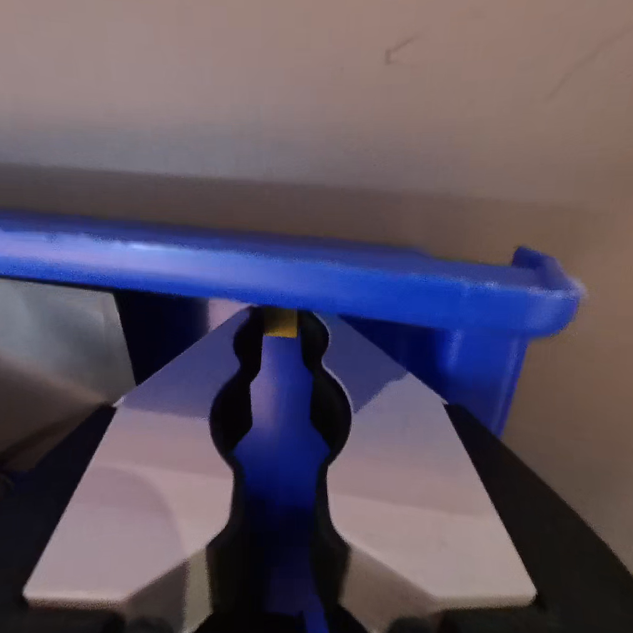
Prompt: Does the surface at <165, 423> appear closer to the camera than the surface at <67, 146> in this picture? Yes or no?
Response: Yes

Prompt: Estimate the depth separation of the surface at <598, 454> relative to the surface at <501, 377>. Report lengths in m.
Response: 0.060 m

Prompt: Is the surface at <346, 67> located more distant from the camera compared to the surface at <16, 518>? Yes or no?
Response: Yes

